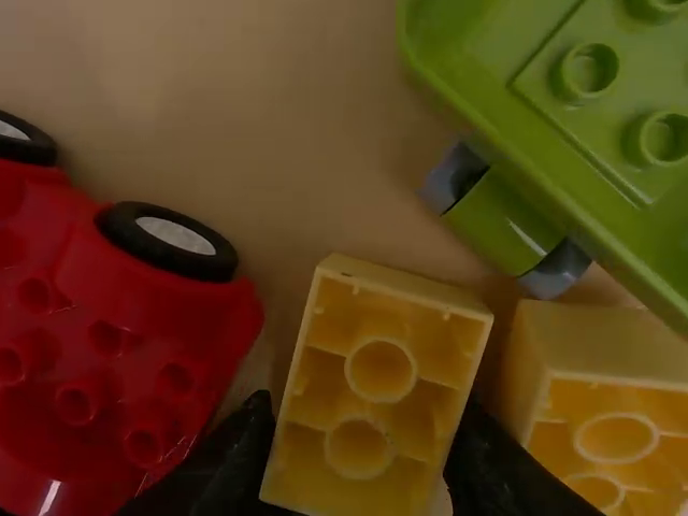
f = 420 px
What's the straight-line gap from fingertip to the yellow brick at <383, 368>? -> Approximately 0.9 in.
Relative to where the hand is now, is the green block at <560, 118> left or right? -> Right.
